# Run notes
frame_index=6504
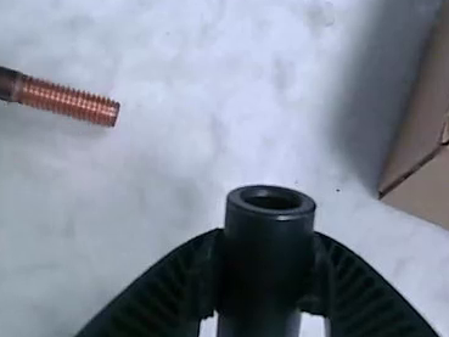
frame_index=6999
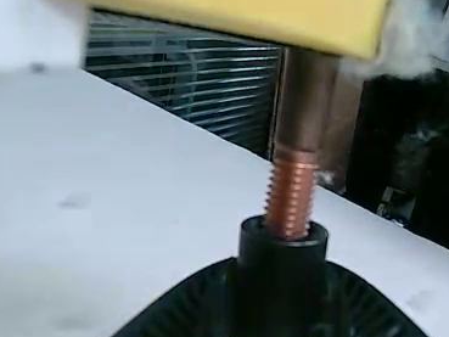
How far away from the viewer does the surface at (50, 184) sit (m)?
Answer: 0.411 m
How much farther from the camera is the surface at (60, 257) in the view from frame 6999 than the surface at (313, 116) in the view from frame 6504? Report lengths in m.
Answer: 0.139 m
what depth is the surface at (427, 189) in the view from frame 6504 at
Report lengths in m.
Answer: 0.159 m
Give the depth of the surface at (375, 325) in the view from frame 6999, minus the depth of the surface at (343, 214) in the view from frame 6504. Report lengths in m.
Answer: -0.087 m
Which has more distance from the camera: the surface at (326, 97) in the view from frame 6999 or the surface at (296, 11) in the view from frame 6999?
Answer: the surface at (326, 97) in the view from frame 6999
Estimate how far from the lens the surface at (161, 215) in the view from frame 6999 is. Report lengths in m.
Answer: 0.401 m
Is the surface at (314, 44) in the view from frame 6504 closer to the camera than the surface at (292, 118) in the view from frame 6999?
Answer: no
